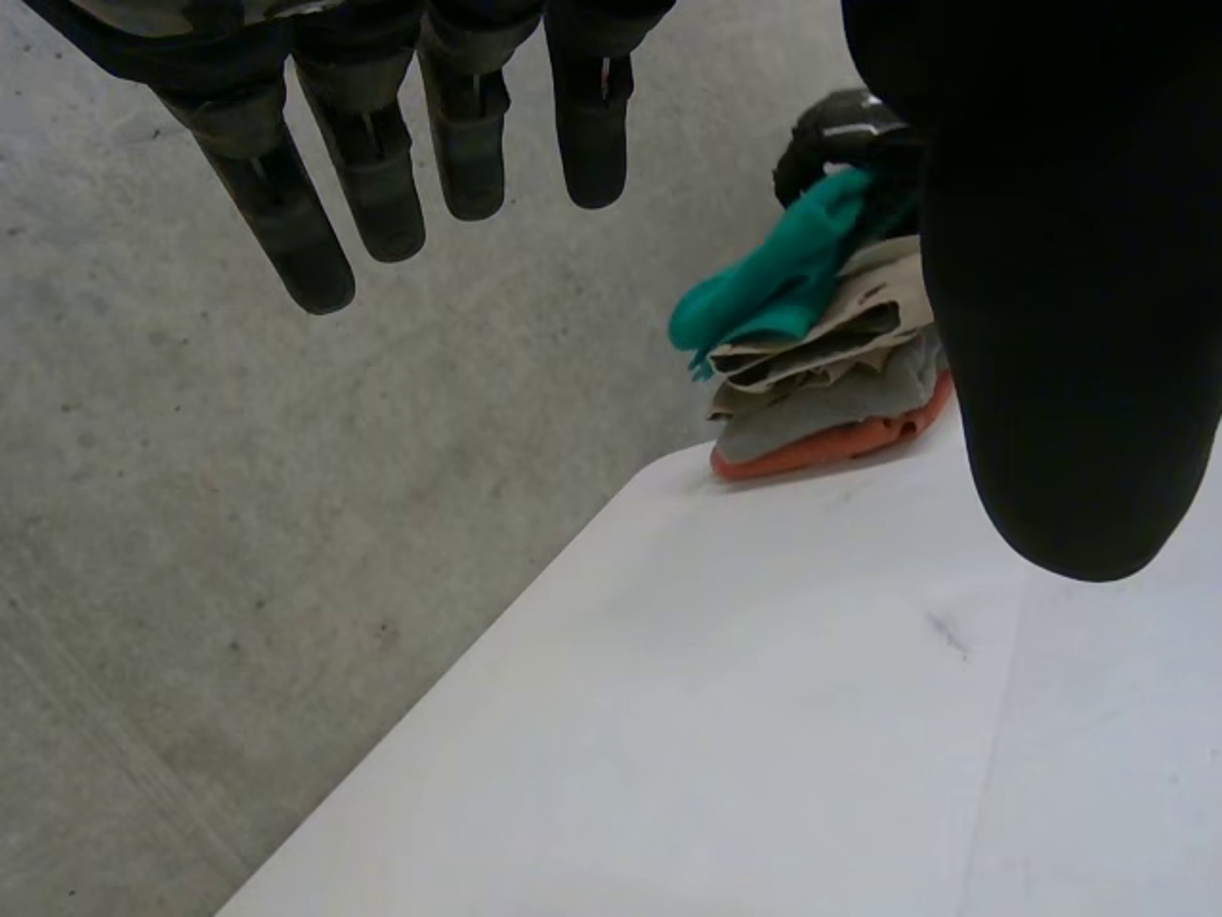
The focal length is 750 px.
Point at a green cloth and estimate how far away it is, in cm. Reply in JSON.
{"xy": [774, 295], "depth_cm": 61.1}
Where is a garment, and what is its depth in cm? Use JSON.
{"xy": [881, 304], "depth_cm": 55.2}
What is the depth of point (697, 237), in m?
1.250
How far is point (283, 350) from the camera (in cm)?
70.9
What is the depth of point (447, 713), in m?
0.657
